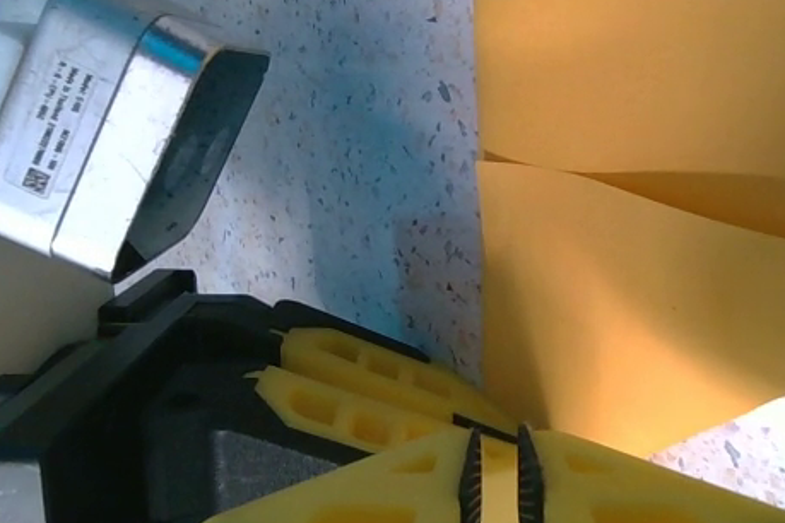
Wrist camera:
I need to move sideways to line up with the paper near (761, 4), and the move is 1.5 in to the right.
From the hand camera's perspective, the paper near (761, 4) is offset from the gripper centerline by 2.2 in up.
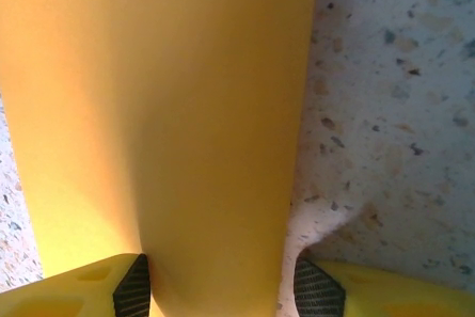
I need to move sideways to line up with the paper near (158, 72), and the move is 0.6 in to the left.
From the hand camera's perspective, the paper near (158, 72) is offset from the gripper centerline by 1.7 in up.
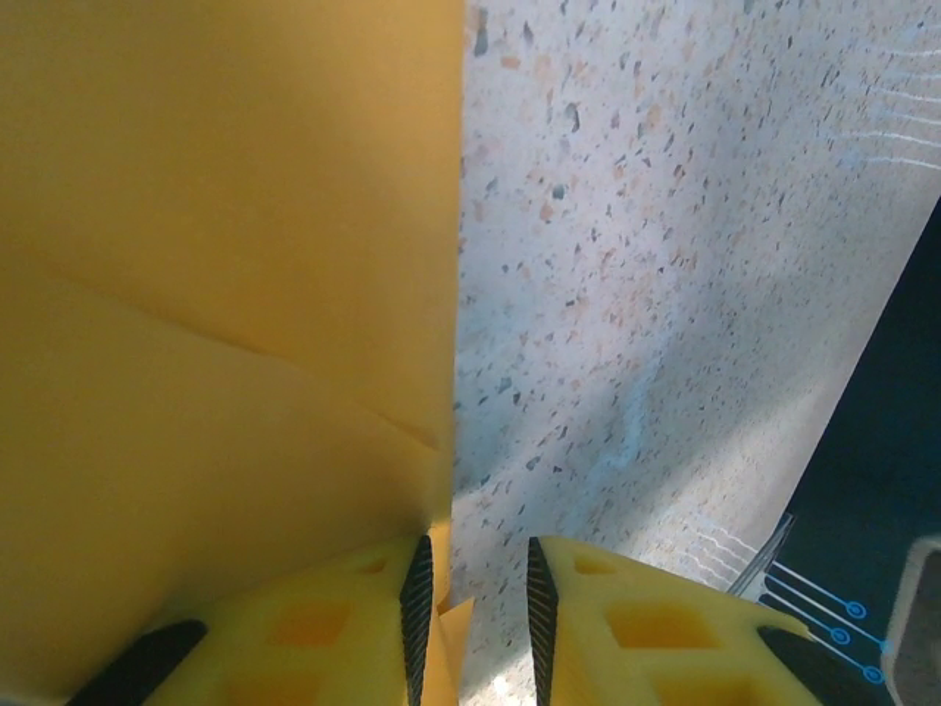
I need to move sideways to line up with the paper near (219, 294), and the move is 1.0 in to the left.
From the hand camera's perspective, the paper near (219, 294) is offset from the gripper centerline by 2.1 in up.
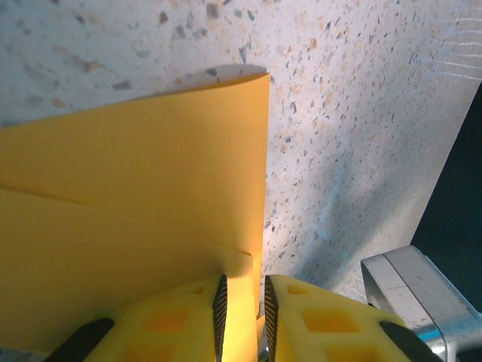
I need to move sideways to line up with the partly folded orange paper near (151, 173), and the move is 0.8 in to the left.
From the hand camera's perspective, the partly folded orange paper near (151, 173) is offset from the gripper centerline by 1.8 in up.
